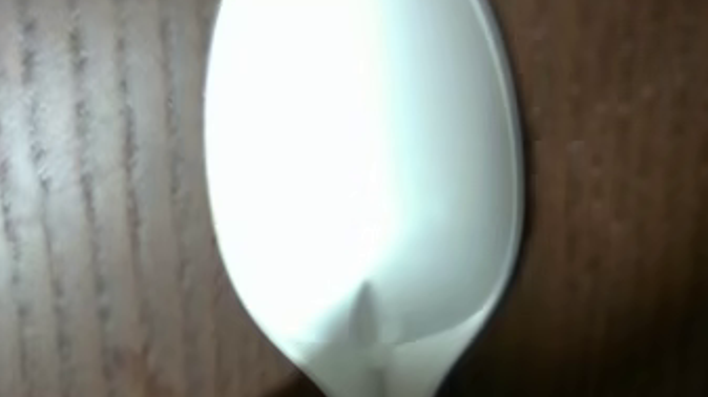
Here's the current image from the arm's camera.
Depth to pixel x=272, y=61, please. Use millimeters. 83 millimetres.
Give me the depth of pixel x=639, y=360. Use millimeters. 89 millimetres.
Find the real distance, not the image one, between pixel x=646, y=297 and pixel x=190, y=221. Use millimeters. 60 millimetres.
quick q: pixel x=414, y=343 under 70 millimetres from the cam? True or false? False.
What's the camera's distance to pixel x=591, y=1, in millimeters? 81 millimetres.
please estimate depth for pixel x=475, y=34
Use millimeters. 81 millimetres.
how far away is pixel x=646, y=297 from the camera in this shot
Use millimeters. 88 millimetres.
Based on this photo, what's the distance between pixel x=639, y=360 and pixel x=272, y=61, in millimeters? 61 millimetres.
